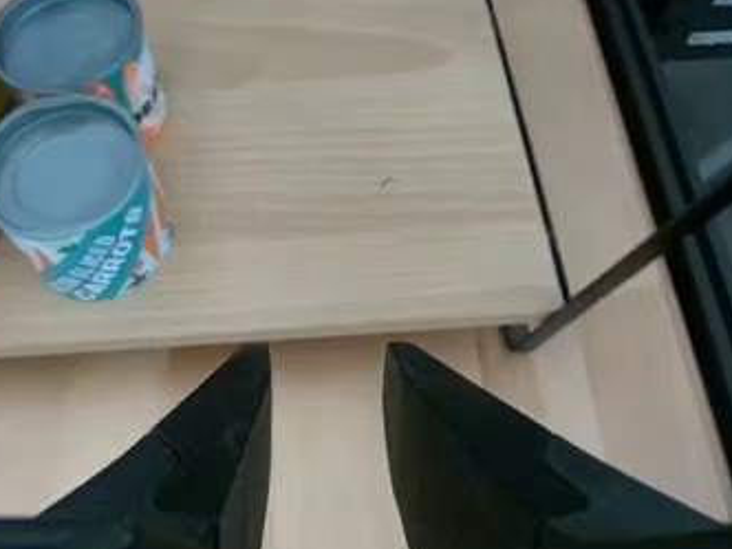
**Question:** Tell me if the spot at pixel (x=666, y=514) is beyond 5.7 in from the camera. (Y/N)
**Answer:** N

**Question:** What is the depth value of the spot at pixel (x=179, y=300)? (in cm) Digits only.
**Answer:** 29.0

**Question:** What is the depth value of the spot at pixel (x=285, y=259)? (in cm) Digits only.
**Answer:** 30.2

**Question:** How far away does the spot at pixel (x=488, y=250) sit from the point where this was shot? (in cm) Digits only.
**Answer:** 31.0

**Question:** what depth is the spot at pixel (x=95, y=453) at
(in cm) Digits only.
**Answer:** 30.4

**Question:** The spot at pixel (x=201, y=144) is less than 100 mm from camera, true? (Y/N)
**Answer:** N

